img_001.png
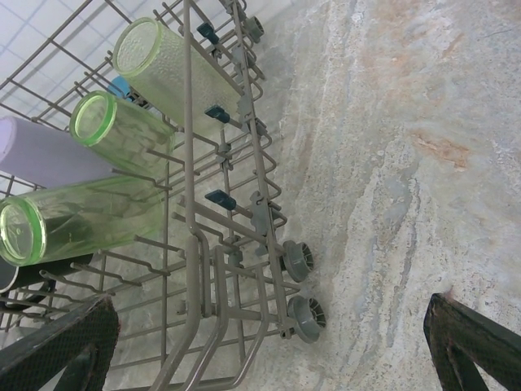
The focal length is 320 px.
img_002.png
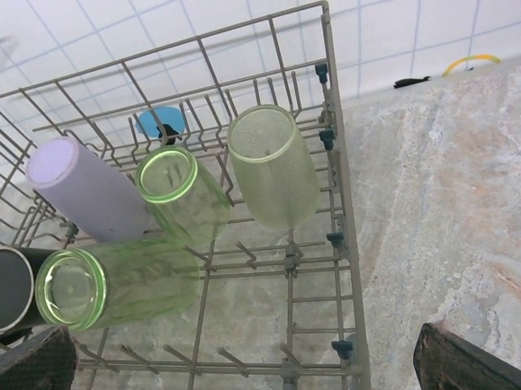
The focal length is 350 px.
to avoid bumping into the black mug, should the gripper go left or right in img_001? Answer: right
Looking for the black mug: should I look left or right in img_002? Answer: left
